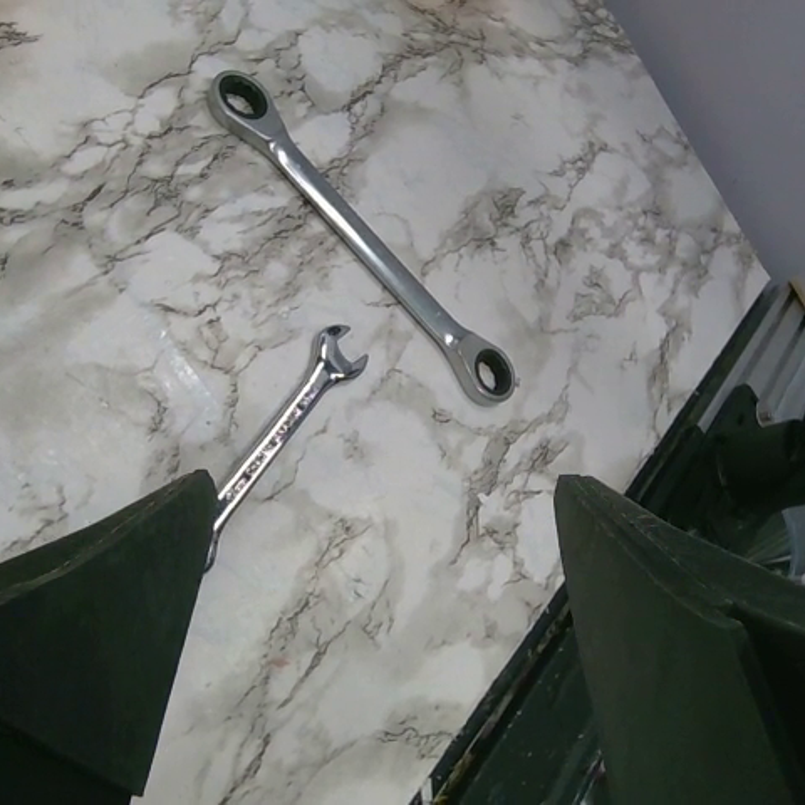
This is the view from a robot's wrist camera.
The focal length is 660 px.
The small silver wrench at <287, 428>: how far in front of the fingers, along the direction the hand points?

108 mm along the approach axis.

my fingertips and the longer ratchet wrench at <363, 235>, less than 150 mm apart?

No

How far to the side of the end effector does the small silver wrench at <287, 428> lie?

Maybe 54 mm left.

